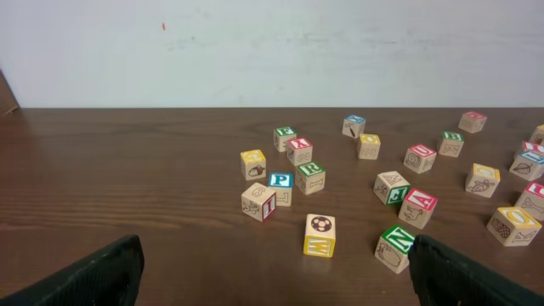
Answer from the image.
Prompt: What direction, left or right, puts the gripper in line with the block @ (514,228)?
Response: The block @ (514,228)? right.

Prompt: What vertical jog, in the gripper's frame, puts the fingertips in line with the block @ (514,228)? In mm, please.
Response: The gripper should go 125 mm down.

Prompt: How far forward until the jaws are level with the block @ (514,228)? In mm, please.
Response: Still 154 mm.

